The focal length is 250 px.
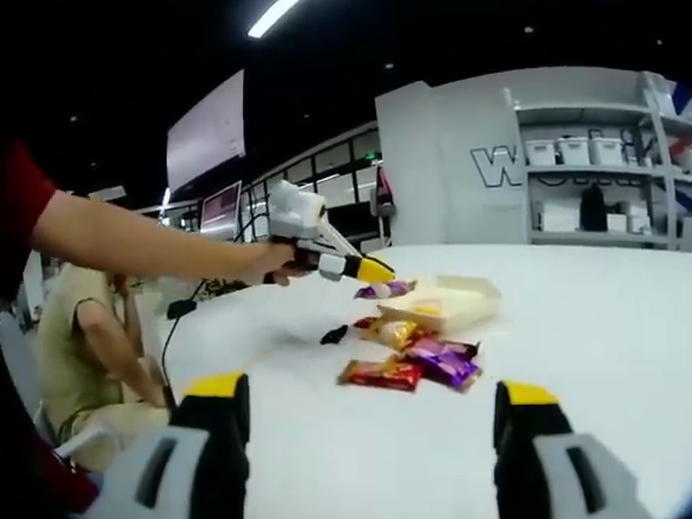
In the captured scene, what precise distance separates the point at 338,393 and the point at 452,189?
105.71 inches

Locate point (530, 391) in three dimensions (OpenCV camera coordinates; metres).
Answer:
(0.076, 0.055, 0.073)

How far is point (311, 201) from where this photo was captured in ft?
1.063

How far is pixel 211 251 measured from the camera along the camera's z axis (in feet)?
0.973

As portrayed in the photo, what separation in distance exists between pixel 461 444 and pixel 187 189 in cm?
120.4

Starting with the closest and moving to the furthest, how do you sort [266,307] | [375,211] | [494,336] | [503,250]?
[494,336] → [266,307] → [503,250] → [375,211]

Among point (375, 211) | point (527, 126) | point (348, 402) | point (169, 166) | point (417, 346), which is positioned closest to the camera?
point (348, 402)

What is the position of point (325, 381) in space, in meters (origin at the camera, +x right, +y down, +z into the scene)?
(-0.024, 0.132, 0.249)

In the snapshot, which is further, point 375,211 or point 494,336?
point 375,211

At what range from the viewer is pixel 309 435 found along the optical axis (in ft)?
0.557

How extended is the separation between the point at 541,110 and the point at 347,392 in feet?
7.598

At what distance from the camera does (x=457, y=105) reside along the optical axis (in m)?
2.213

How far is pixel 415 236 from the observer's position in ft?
8.825

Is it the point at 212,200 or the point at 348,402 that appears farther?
the point at 212,200

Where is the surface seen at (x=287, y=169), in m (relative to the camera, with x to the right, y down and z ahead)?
(-1.266, -1.910, 5.022)

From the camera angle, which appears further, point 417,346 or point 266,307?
point 266,307

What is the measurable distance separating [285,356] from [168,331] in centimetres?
33.5

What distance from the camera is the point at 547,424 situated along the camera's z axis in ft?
0.162

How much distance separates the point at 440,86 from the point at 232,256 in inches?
121.47

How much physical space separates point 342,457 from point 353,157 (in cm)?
409.2

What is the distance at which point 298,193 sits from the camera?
1.046 ft

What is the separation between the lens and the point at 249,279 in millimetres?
337

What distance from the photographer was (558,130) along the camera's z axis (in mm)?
1514
